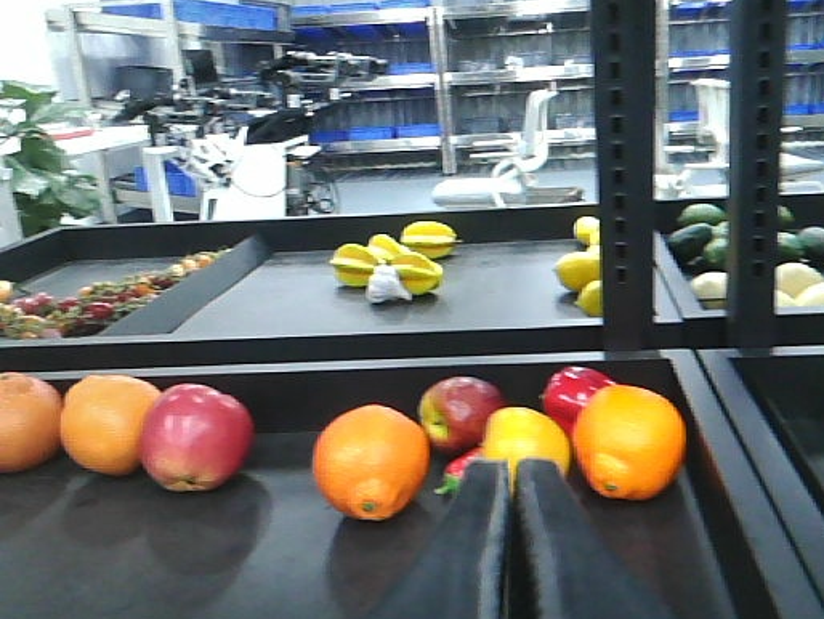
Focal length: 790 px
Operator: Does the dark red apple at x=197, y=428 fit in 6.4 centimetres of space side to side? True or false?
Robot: False
